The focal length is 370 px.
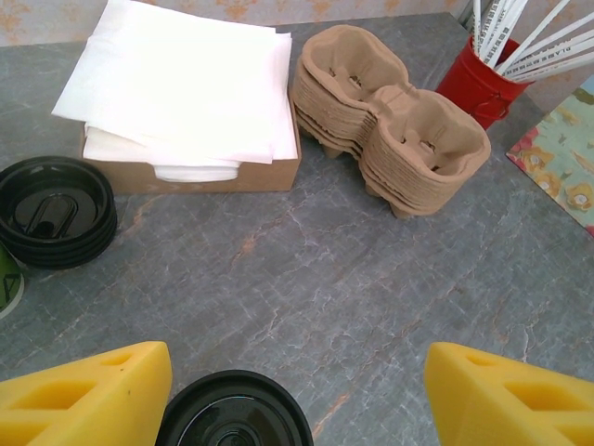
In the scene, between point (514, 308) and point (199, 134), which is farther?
point (514, 308)

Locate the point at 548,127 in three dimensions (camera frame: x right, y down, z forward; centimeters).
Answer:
(33.4, -12.6, 47.3)

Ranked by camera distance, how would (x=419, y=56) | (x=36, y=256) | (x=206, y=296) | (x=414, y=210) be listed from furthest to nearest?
(x=419, y=56) → (x=414, y=210) → (x=206, y=296) → (x=36, y=256)

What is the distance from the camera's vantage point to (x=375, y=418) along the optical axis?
318 mm

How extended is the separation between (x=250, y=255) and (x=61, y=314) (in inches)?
6.73

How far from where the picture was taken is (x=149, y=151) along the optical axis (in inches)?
13.37

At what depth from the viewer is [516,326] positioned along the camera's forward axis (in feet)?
1.289

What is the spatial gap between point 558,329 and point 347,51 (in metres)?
0.388

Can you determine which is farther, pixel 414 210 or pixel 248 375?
pixel 414 210

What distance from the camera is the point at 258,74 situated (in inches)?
16.31

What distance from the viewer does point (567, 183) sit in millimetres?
484

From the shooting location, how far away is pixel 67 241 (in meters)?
0.283

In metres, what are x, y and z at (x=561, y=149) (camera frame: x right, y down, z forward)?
(0.351, -0.098, 0.472)

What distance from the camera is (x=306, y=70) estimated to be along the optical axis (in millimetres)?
370

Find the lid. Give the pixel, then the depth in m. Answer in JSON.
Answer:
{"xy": [234, 418], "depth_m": 0.190}

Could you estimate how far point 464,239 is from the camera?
0.438m

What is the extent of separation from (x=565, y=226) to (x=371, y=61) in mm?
343

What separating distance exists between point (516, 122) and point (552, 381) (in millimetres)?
625
